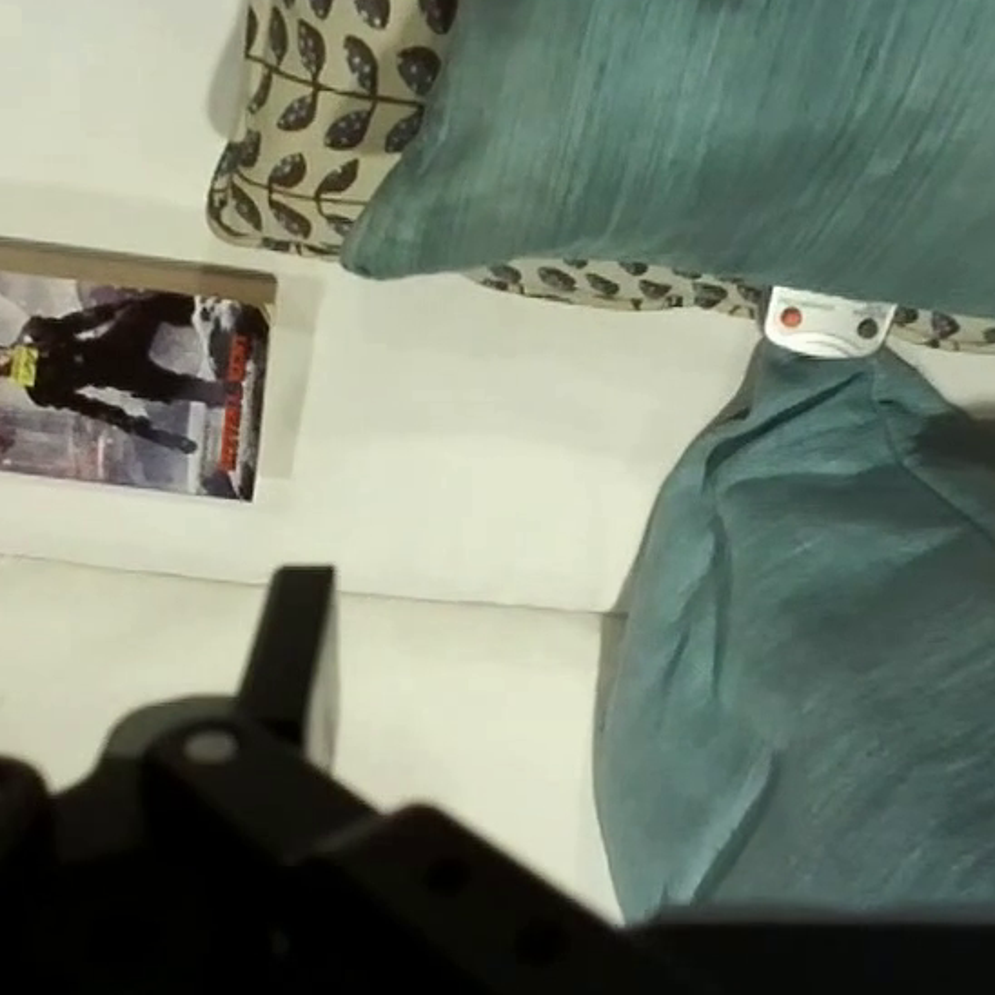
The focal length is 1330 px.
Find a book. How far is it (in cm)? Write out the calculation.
Location: (69, 358)
Endpoints: (51, 478), (81, 251)
Apparent size = sqrt((81 - 51)^2 + (478 - 251)^2) = 229 px
True size: about 10.9 cm
Distance = focal length * true size / apparent size = 1330 * 10.9 / 229 = 63.3 cm
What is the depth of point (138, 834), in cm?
11.2
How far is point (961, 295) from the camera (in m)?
0.38
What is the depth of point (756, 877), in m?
0.59
